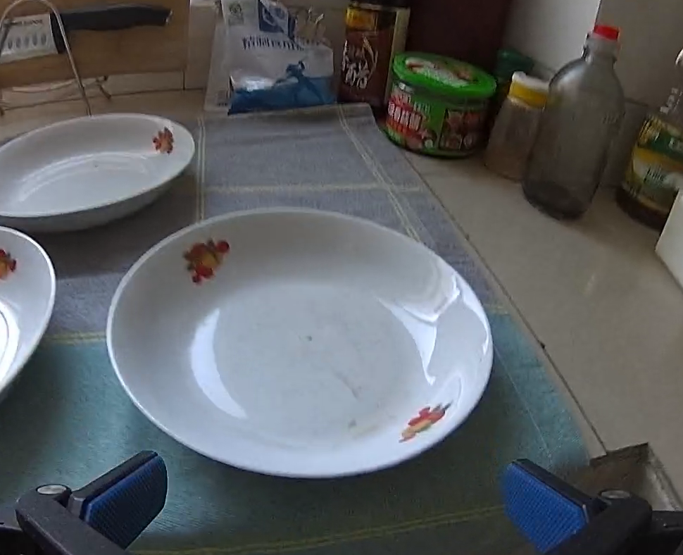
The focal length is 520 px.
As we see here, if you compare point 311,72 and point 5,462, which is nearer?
point 5,462

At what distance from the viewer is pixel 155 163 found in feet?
1.33

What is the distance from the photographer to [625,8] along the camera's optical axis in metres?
0.40

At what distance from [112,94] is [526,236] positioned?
0.51 m

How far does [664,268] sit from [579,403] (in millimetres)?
223

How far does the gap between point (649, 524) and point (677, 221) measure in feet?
1.29

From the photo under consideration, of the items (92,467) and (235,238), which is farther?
(235,238)

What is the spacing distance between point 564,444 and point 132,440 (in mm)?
207

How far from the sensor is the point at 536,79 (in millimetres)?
456

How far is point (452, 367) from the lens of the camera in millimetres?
245

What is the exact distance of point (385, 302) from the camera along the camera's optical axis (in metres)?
0.29

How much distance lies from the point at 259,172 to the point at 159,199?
0.09 m

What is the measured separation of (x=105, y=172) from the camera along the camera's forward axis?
0.40 meters

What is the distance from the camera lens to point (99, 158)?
0.42 metres

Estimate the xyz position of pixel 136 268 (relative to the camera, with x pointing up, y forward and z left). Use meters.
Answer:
(0.006, 0.255, 0.104)

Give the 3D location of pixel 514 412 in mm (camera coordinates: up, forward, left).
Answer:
(-67, 250, -88)

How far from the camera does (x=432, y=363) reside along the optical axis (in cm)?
25.6

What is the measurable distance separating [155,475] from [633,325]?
329 millimetres

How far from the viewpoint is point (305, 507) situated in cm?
19.7

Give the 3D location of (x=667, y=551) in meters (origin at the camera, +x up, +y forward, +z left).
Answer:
(-0.047, 0.072, -0.059)

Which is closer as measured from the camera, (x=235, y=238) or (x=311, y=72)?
(x=235, y=238)

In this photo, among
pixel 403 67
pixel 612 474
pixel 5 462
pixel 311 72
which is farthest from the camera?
pixel 311 72

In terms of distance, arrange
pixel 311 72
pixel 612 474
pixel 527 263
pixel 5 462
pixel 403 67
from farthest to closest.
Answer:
pixel 311 72
pixel 403 67
pixel 527 263
pixel 612 474
pixel 5 462
